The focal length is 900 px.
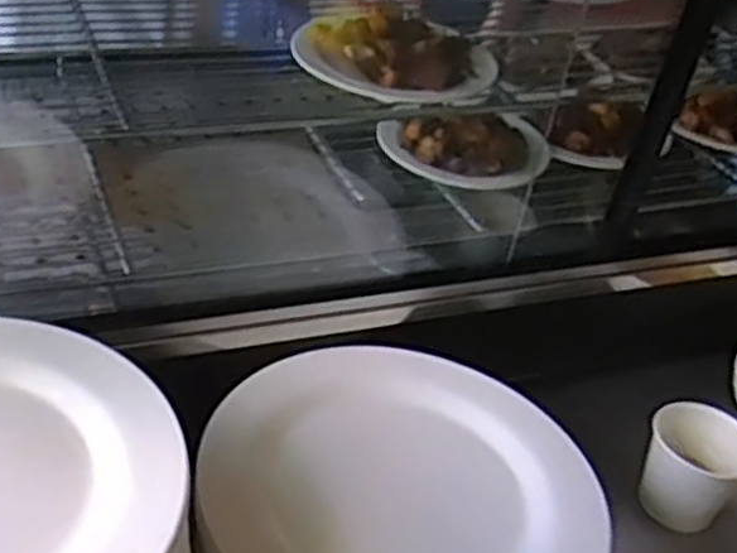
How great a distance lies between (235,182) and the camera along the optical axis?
79.7 cm

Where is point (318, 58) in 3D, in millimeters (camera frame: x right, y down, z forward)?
(-36, -157, 644)

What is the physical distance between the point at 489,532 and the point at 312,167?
0.393m

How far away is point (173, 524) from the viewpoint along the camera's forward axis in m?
0.413

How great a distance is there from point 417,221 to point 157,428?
1.587 ft

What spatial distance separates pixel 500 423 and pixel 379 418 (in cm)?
8.1

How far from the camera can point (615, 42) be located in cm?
98.3

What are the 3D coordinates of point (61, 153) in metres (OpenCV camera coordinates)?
(-0.275, -0.110, 0.776)

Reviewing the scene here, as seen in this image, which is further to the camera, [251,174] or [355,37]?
[251,174]

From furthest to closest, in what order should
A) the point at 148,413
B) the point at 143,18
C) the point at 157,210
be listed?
the point at 143,18 → the point at 157,210 → the point at 148,413

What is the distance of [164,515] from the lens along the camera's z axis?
1.364 feet

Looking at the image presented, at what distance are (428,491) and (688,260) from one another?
42.8 centimetres

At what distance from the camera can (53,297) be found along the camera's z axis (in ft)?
2.091

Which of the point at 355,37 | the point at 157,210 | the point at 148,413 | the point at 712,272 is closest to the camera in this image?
the point at 148,413

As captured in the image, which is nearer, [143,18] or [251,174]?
[251,174]

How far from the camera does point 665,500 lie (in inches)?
26.78

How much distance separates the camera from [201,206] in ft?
2.481

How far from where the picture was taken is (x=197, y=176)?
0.793 m

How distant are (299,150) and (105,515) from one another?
50.5 centimetres

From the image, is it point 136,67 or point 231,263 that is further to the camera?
point 136,67

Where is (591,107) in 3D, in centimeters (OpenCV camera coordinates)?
(20.2, -15.5, 85.0)

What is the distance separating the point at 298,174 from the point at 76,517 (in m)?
0.467

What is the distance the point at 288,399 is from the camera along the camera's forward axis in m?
0.616
